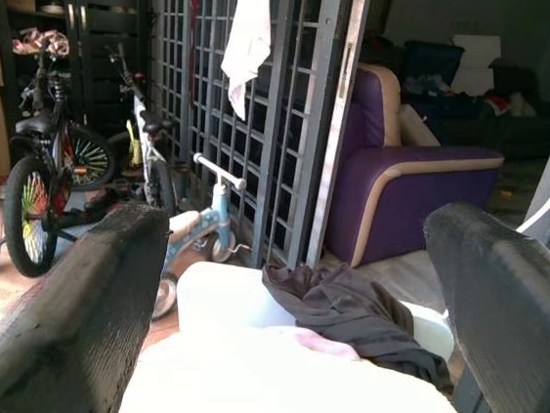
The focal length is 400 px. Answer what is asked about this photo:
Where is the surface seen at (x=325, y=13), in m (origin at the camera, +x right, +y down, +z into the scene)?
(0.152, -0.584, 1.172)

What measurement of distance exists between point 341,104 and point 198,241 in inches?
31.08

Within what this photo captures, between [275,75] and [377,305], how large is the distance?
1.001m

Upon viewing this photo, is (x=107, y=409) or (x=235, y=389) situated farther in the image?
(x=235, y=389)

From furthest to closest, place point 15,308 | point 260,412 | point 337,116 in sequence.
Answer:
point 337,116 > point 260,412 > point 15,308

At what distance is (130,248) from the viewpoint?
7.4 centimetres

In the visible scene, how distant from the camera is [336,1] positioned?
113.8cm

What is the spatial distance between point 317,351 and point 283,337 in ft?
0.154

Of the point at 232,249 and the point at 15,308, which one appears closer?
the point at 15,308

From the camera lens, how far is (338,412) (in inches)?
12.19

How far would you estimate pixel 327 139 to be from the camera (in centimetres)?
132.4

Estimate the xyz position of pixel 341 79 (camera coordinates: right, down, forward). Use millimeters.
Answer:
(211, -407, 1253)

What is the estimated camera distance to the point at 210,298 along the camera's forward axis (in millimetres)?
553

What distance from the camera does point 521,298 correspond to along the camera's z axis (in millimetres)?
66

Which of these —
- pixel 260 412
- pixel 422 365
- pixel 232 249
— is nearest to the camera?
pixel 260 412

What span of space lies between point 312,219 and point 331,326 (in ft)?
3.179

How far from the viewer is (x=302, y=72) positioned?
4.203 feet

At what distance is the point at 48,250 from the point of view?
1.443 metres

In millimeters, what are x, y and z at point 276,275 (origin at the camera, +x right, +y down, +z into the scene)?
(2, 95, 548)

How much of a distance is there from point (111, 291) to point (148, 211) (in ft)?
0.099

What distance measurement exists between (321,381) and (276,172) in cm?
111.5

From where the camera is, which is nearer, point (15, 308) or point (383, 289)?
point (15, 308)

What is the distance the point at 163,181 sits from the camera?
1.561m
